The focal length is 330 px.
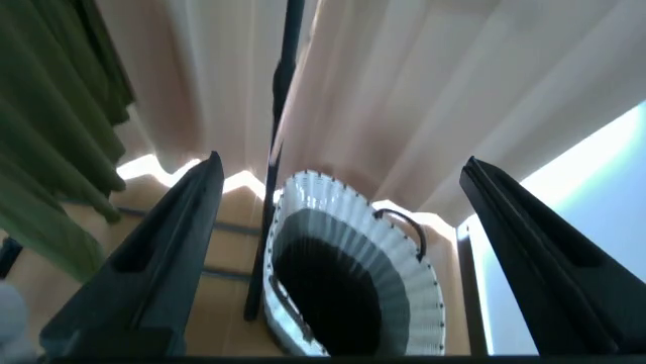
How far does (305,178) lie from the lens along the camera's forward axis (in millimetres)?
793

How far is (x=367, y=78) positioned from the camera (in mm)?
714

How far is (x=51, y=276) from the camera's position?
0.92 metres

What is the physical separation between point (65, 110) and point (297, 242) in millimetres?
580

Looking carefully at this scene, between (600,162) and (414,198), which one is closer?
(600,162)

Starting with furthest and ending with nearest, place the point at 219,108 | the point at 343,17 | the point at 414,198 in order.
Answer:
1. the point at 414,198
2. the point at 219,108
3. the point at 343,17

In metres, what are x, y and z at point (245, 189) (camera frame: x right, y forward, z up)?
(-0.256, 1.147, -0.022)

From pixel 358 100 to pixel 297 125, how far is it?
181 millimetres

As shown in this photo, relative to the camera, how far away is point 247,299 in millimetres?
984

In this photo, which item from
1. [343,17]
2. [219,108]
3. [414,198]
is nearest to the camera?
[343,17]

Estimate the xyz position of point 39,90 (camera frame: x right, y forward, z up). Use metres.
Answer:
(-0.397, 0.465, 0.132)

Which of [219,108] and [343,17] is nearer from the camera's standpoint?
[343,17]

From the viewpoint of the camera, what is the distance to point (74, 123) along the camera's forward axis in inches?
21.08

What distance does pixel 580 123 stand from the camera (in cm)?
78.3

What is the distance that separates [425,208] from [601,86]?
68.0cm

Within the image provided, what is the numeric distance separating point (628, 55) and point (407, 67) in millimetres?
403

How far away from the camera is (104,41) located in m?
0.64

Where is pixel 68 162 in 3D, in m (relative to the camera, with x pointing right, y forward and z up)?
(-0.412, 0.538, 0.034)

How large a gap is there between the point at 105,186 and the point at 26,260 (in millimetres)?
512

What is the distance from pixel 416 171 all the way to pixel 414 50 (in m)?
0.50

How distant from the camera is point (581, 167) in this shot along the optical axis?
0.84 metres

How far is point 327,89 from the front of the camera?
2.456 feet

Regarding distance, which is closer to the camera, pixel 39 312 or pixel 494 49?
pixel 494 49
